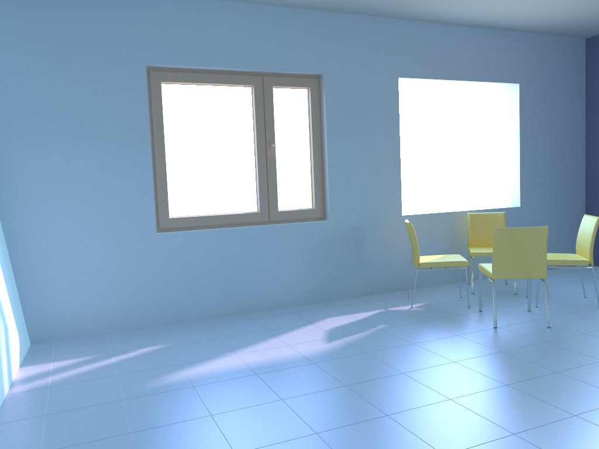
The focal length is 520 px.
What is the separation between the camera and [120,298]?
12.7ft

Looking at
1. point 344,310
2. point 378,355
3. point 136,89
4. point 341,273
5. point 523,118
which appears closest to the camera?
point 378,355

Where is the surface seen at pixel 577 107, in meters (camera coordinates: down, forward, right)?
(-1.28, 5.68, 3.04)

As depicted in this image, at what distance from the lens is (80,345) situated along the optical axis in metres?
3.58

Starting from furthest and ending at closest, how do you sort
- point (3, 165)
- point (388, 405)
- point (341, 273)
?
point (341, 273) > point (3, 165) > point (388, 405)

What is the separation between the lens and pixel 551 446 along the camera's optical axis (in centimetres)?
200

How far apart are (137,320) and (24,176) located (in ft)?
4.27

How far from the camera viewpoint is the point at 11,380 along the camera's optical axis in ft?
9.59

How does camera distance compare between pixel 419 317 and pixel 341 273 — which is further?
pixel 341 273

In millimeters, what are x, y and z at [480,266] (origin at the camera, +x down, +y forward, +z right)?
(316, 3924, 1369)

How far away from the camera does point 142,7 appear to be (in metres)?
3.82

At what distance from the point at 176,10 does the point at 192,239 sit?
175 centimetres

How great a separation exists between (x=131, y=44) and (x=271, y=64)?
110cm

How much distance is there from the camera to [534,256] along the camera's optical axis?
3.53 m

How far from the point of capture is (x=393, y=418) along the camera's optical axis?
7.50 feet

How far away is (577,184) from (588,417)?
418 centimetres

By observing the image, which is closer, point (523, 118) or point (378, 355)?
point (378, 355)

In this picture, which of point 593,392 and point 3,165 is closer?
point 593,392

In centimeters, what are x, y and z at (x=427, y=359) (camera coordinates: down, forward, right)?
(79, 301, 75)

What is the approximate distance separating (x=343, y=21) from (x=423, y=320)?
2.60 meters

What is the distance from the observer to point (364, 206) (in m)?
4.67

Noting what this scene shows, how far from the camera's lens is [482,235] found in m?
4.95

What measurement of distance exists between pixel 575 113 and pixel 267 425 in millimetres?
5096
